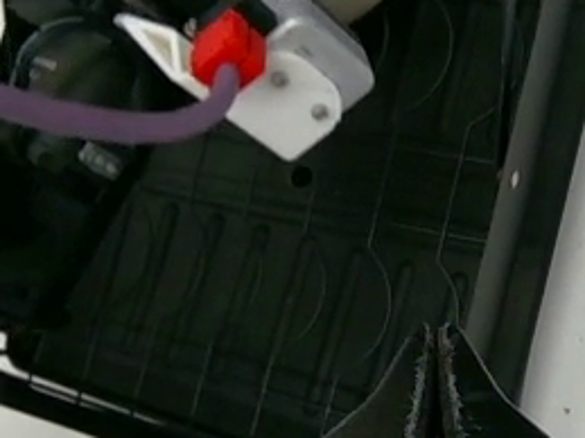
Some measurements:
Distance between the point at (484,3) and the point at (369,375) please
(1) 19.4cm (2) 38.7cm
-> 1
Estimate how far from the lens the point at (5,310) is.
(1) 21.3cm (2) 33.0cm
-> 2
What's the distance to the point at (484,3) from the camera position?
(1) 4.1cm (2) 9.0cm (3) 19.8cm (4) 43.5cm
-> 4
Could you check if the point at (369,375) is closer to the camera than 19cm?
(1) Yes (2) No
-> 2
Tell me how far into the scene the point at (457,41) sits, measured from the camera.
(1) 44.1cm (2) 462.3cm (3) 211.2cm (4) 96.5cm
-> 1
